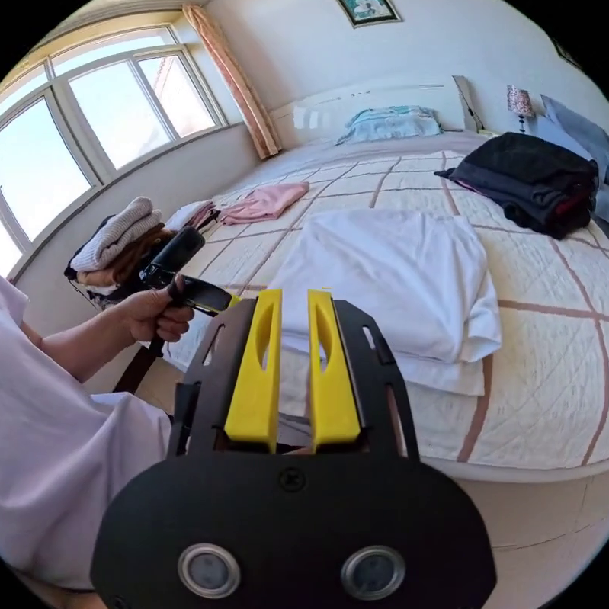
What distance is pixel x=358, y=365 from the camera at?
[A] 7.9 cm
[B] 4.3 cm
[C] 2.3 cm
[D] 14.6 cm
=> A
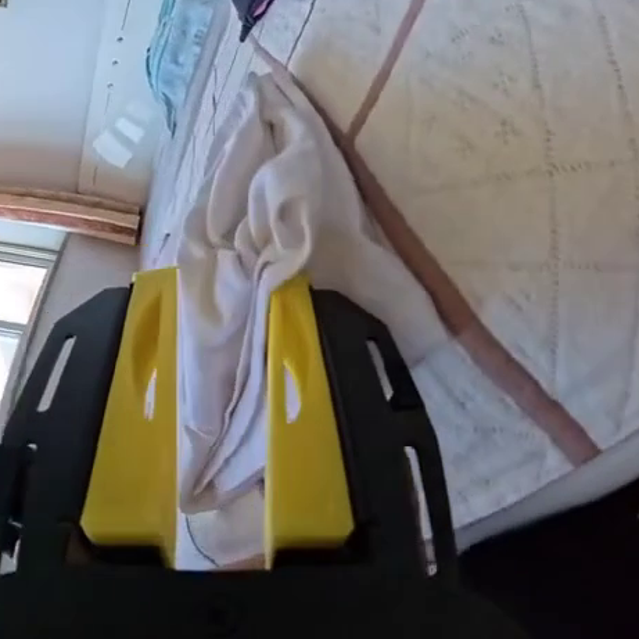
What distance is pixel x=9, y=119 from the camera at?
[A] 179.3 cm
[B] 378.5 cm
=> A
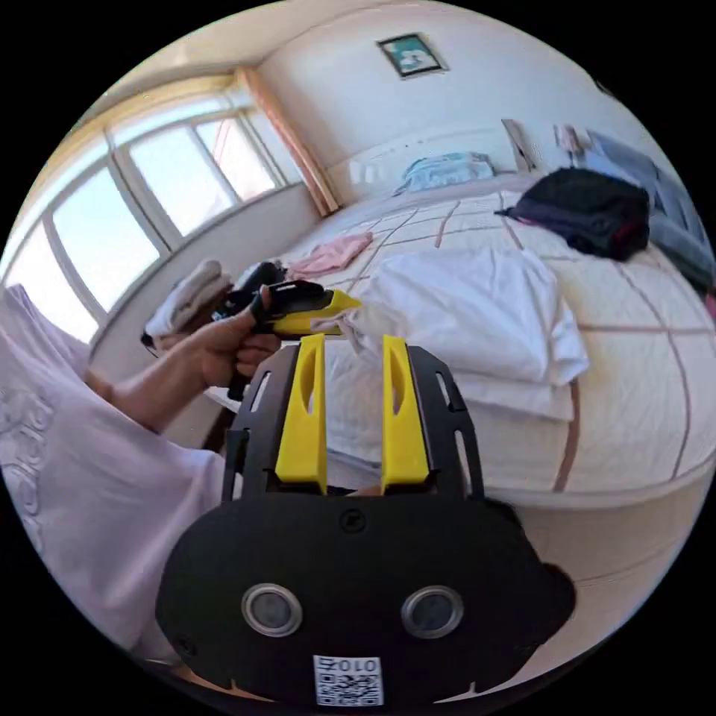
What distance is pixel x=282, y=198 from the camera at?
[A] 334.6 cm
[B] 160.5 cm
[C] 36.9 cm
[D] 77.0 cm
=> B
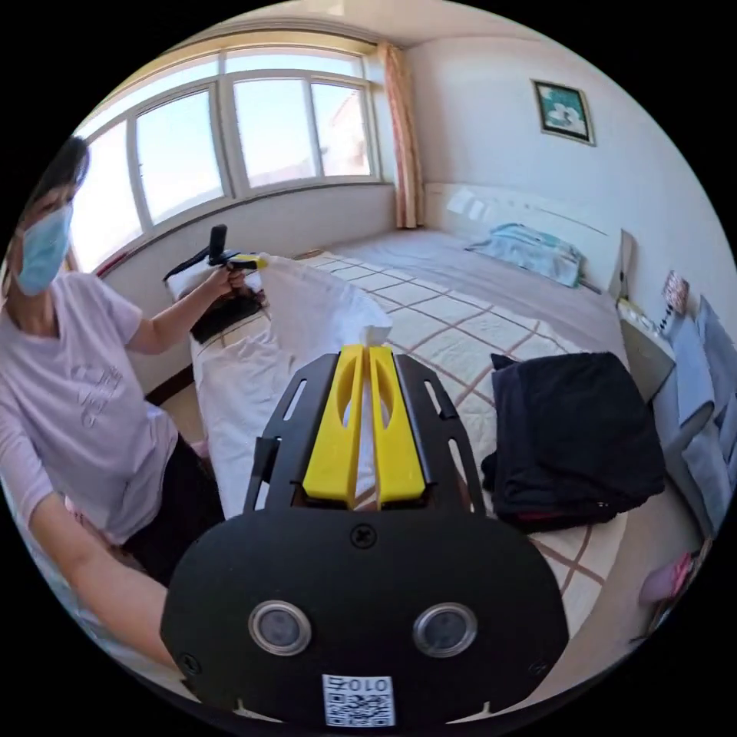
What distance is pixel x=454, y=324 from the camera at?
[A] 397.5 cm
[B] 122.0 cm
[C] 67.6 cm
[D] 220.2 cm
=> C
